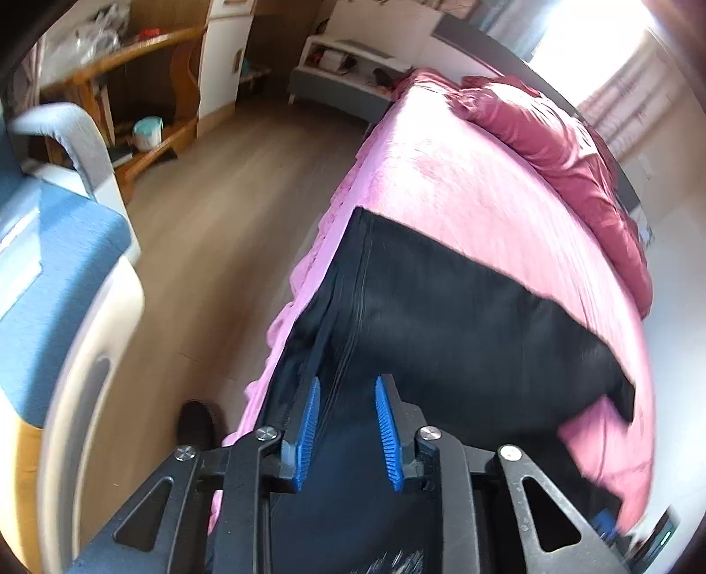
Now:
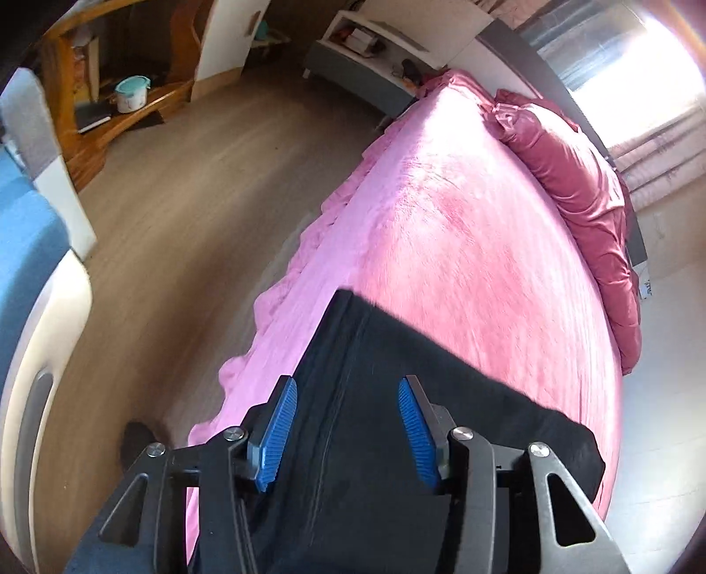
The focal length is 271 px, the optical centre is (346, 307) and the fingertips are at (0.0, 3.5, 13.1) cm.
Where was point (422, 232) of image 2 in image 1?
[404, 181]
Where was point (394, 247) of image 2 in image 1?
[386, 190]
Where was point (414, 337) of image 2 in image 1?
[409, 232]
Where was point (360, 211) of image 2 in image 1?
[360, 184]
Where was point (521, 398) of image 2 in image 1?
[506, 279]
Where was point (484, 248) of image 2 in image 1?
[455, 189]
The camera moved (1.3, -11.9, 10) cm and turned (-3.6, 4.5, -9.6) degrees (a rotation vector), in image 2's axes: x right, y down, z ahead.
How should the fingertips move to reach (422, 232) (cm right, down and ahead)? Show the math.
Same point in image 1: (404, 181)
Lens distortion: too large to triangulate
Estimated depth ≈ 25.6 cm
Right of the camera ≈ 7.6 cm
Down from the camera ≈ -7.4 cm
Offset = (right, down, depth) - fingertips = (7.6, -7.4, 25.6) - (0.0, 3.5, 13.1) = (7.6, -10.9, 12.5) cm
Between the fingers? no
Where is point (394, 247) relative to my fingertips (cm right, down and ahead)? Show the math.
Same point in image 1: (386, 190)
Lens distortion: too large to triangulate
Estimated depth ≈ 23.7 cm
Right of the camera ≈ 4.3 cm
Down from the camera ≈ -5.4 cm
Offset = (right, down, depth) - fingertips = (4.3, -5.4, 23.7) - (0.0, 3.5, 13.1) = (4.3, -8.9, 10.6) cm
Between the fingers? no
